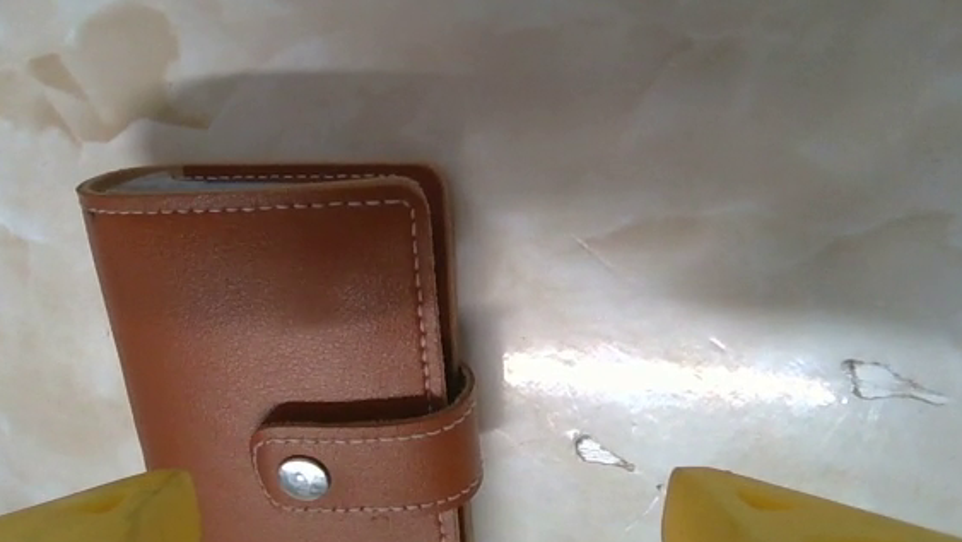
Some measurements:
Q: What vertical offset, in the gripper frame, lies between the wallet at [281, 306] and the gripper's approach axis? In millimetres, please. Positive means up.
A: 11
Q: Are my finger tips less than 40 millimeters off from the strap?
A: Yes.
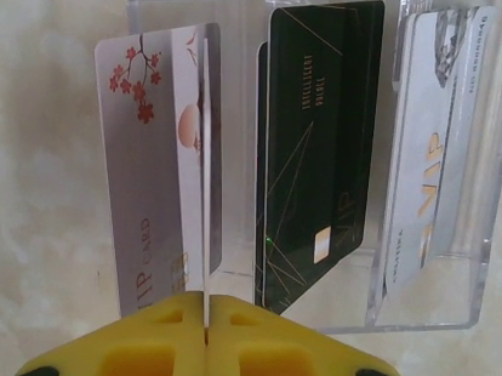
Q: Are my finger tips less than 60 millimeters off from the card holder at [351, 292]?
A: No.
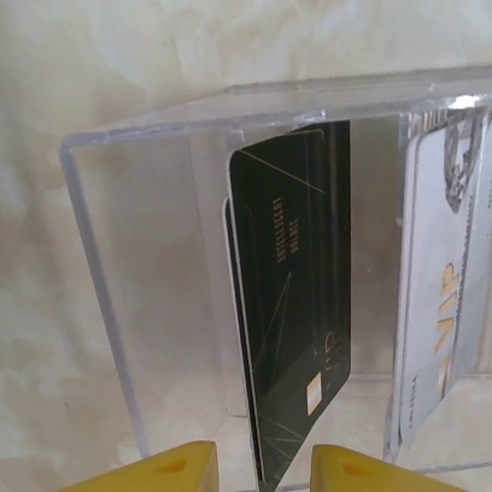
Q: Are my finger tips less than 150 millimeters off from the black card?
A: Yes.
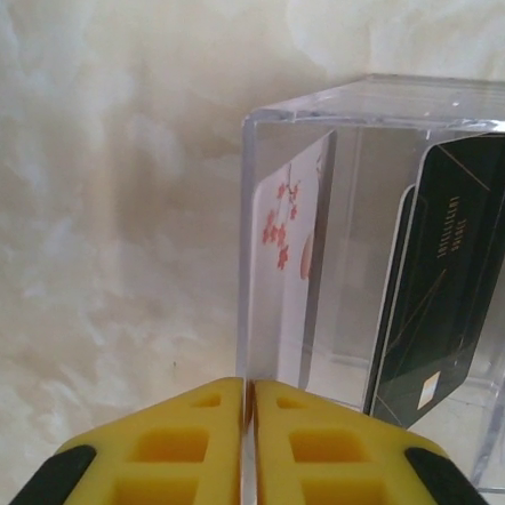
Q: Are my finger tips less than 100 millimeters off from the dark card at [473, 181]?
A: Yes.
